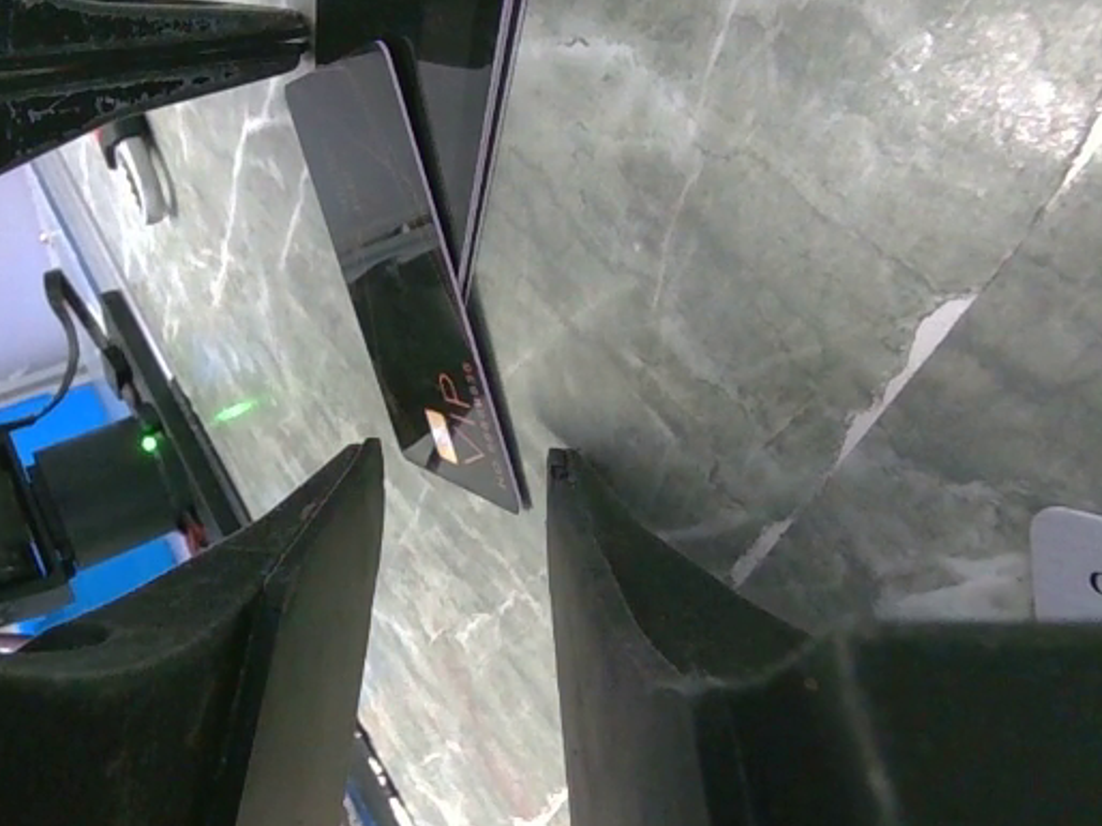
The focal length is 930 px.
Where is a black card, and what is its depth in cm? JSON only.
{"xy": [350, 116], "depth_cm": 17.0}
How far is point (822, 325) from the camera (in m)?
0.097
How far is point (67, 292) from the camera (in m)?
0.476
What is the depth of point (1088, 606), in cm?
8.1
